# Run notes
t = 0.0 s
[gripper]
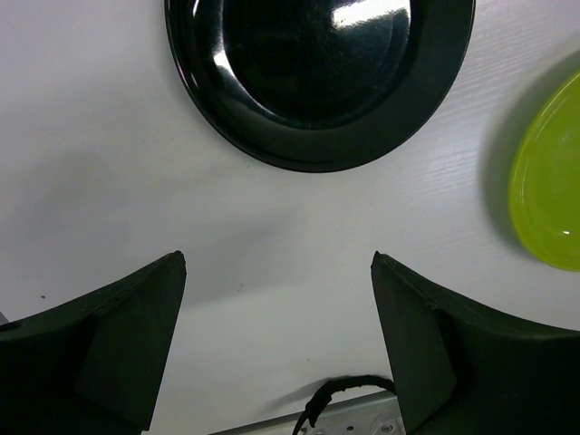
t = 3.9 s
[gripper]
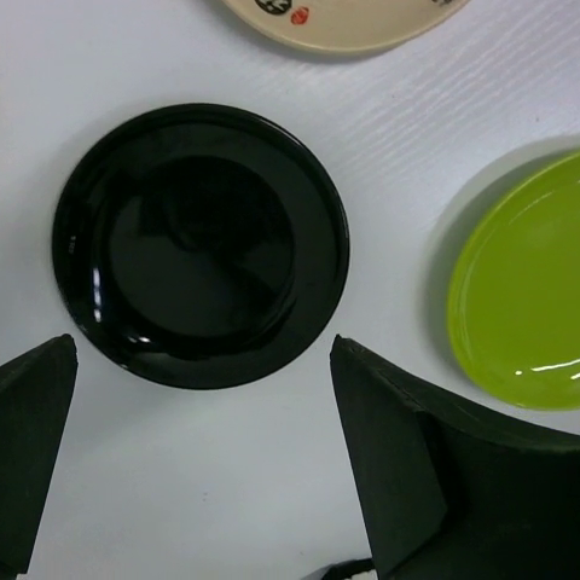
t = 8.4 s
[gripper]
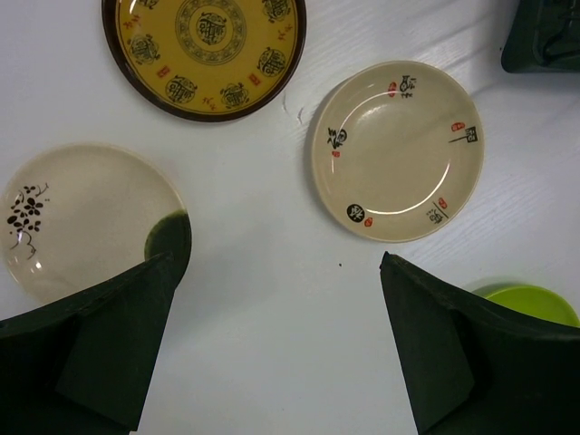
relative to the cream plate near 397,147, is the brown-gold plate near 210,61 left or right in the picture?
left
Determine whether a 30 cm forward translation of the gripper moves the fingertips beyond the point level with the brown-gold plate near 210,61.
Yes
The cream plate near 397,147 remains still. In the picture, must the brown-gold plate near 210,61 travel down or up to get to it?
down
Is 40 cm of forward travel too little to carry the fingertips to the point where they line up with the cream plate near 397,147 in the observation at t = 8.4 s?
No
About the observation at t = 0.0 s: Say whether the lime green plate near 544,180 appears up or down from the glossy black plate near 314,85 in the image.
down
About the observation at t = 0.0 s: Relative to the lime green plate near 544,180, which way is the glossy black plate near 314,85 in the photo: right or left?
left
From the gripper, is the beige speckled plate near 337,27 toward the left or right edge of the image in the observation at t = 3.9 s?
right
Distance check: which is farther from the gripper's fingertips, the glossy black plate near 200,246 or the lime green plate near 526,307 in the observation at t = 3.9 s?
lime green plate
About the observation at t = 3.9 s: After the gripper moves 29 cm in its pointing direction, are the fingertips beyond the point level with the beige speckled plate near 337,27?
Yes
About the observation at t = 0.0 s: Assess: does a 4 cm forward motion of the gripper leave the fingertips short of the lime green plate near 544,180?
Yes
